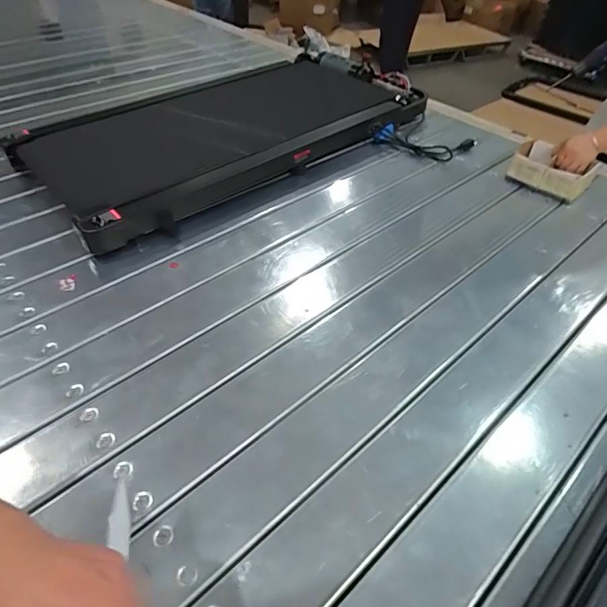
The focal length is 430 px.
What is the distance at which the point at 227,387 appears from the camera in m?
0.632

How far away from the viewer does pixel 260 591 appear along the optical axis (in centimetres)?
45.3

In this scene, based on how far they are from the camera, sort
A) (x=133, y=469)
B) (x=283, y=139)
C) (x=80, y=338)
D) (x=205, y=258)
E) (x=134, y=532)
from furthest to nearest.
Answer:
(x=283, y=139) > (x=205, y=258) > (x=80, y=338) > (x=133, y=469) > (x=134, y=532)

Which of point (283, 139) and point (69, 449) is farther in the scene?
point (283, 139)

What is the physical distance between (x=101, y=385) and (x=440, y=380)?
1.655ft

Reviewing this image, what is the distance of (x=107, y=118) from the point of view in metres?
1.145

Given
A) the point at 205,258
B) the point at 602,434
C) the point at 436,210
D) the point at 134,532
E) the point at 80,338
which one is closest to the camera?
the point at 134,532

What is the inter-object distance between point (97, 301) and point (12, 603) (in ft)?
1.942

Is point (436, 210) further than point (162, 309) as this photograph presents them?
Yes

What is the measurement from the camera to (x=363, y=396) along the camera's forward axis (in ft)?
2.072

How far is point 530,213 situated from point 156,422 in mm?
929

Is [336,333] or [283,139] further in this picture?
[283,139]

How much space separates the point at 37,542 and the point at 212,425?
330 millimetres

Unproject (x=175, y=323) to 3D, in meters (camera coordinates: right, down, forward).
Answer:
(-0.213, 0.033, 0.717)

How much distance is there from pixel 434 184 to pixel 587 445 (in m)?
0.710

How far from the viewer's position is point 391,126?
4.165 feet

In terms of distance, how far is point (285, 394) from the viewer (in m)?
0.626

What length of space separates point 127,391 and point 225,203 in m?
0.512

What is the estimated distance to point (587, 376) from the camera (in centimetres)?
67.0

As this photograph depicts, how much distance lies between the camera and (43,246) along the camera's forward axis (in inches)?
34.05

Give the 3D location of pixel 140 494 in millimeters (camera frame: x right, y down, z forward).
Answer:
(-195, 229, 516)

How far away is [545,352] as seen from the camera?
701 millimetres

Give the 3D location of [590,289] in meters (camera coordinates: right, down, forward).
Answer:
(0.551, -0.028, 0.827)
